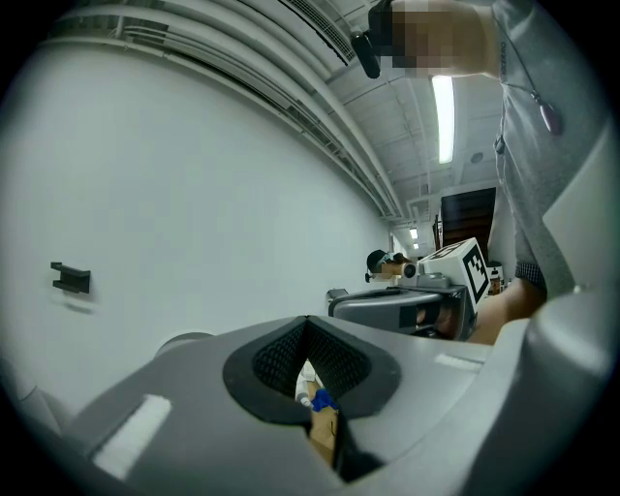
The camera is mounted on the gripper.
Work out how far the point at 411,125 is from the camera's viewpoint. (in centimetres)
around 118.0 cm
How far away from the viewer does the point at 298,301 sit? (in centimetres)
around 100.9 cm
At what distance from the camera does the point at 335,228 appear? (in centimetres)
around 150.6 cm
What depth does the camera see the point at 202,322 at? (in centimetres)
around 55.9 cm
Quick check: how far is the point at 300,305 from the point at 202,322? (in centimetres)
around 64.4 cm
